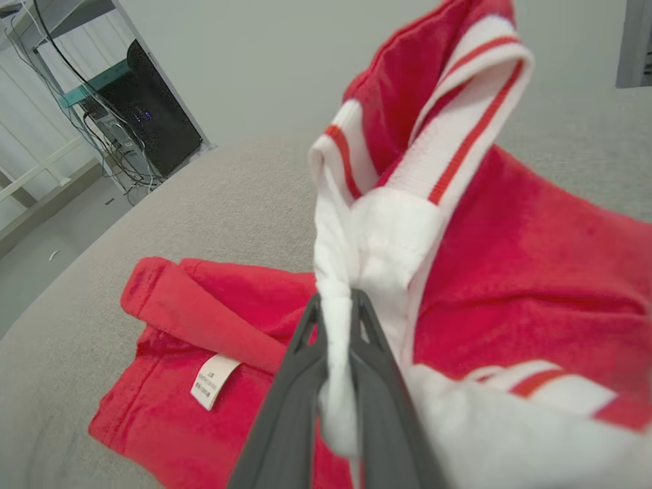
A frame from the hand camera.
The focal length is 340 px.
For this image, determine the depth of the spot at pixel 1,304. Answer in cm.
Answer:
134.9
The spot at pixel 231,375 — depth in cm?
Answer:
19.0
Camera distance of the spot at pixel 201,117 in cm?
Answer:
100.7
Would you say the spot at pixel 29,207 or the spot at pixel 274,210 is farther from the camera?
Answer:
spot at pixel 29,207
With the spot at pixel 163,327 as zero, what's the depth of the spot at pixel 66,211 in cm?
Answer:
165.8
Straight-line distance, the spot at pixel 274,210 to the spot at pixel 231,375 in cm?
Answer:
18.0
